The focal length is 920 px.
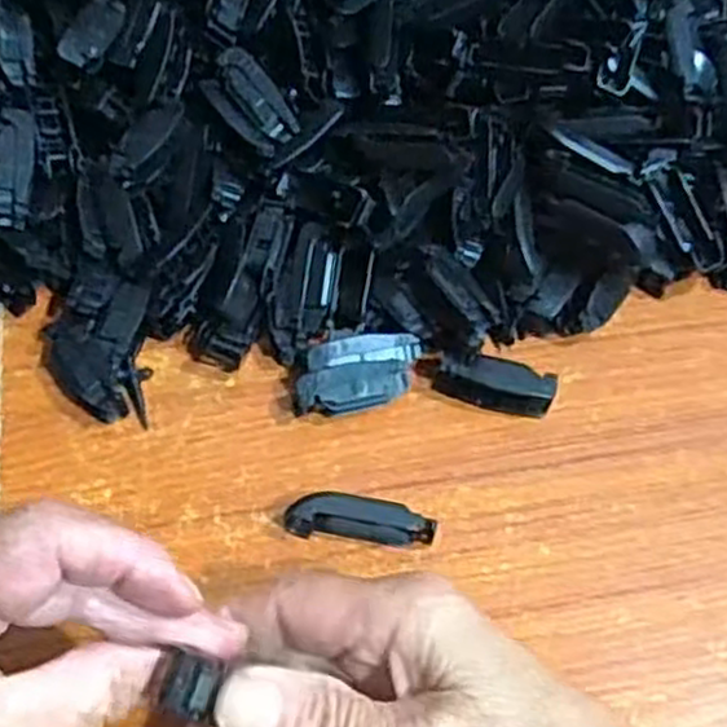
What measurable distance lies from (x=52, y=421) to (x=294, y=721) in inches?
7.16

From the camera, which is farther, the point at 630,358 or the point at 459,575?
the point at 630,358

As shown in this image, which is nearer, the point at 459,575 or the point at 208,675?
the point at 208,675

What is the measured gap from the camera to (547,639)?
0.332 meters

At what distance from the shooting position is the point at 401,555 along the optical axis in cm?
34.7

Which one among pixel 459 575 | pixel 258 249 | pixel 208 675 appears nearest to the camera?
pixel 208 675

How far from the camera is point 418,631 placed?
0.256 m

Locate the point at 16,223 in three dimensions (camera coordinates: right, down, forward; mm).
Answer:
(-145, -58, 382)

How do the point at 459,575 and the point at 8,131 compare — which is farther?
the point at 8,131

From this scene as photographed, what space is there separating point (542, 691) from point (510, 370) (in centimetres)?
15.6

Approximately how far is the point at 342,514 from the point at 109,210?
0.547ft

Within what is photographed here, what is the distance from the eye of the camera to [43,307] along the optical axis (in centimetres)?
40.0

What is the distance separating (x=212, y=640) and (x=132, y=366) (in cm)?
15.2

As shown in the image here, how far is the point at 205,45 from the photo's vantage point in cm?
42.7

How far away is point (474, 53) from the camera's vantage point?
41.6 cm

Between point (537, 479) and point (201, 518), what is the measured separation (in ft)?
0.440

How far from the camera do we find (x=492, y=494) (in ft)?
1.198

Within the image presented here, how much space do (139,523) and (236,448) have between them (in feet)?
0.157

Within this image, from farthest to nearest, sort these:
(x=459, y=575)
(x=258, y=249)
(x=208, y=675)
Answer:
(x=258, y=249) → (x=459, y=575) → (x=208, y=675)

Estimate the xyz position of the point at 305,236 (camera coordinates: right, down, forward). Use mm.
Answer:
(-25, -55, 394)

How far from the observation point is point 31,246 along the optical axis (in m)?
0.384

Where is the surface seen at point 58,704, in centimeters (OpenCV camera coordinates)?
(-8.0, 8.9, 23.9)

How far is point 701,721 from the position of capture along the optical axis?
320 mm
